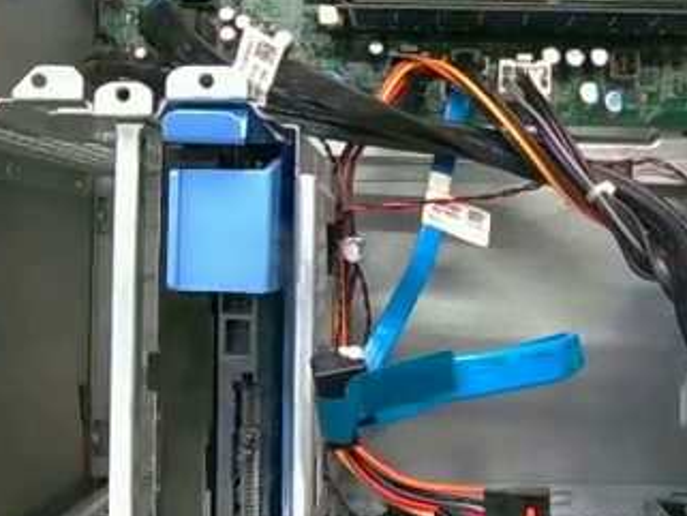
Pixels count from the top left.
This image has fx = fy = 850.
farther-by point 538,157 vs the disk seen at 240,457 (mm) = 72
the cage seen at 123,358 z-depth (mm) = 190
point 411,93 depth estimate (mm) = 295
point 225,155 depth estimate (mm) = 190
sensor-to-point 131,401 distance (mm) = 190
real distance point 131,401 to the cage seen at 123,358 (mm) = 10
distance from camera to point 208,266 (mm) = 185
